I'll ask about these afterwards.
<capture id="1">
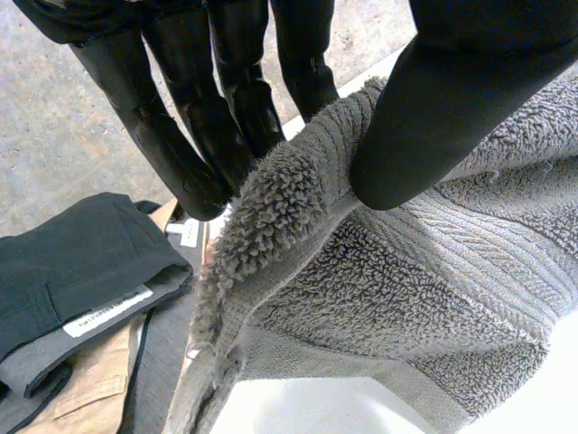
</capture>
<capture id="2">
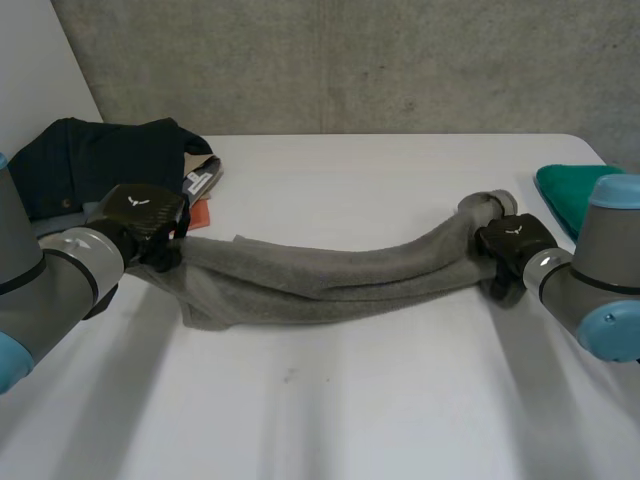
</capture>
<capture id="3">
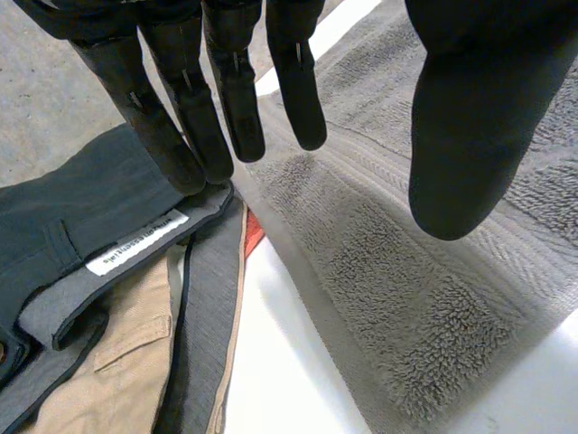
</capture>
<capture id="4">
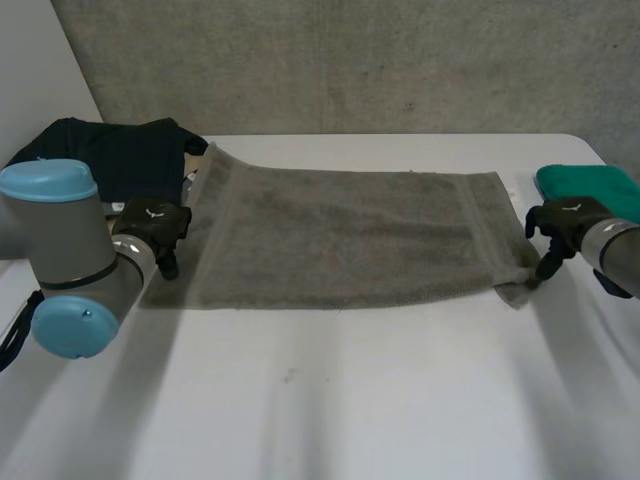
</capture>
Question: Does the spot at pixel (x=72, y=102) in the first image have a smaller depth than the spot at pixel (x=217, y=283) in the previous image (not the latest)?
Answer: No

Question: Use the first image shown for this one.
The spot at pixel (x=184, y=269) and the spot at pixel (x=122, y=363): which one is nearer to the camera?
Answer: spot at pixel (x=122, y=363)

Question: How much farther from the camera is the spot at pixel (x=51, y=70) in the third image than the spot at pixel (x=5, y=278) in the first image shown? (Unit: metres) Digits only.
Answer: 0.187

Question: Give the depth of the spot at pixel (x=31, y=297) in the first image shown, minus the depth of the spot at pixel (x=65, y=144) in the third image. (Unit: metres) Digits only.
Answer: -0.247

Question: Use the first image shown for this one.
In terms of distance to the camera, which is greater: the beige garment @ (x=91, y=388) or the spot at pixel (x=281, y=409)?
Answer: beige garment @ (x=91, y=388)

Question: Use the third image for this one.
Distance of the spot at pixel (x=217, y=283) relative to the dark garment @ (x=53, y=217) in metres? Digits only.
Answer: 0.129

